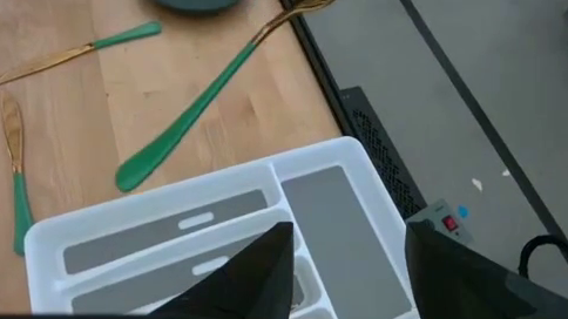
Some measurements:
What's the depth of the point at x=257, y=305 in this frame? 0.067 metres
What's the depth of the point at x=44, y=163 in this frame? 0.483 metres
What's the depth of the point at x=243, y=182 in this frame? 0.471 metres
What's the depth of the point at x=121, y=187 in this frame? 0.478 metres
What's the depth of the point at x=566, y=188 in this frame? 1.626 metres
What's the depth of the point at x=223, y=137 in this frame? 0.533 metres
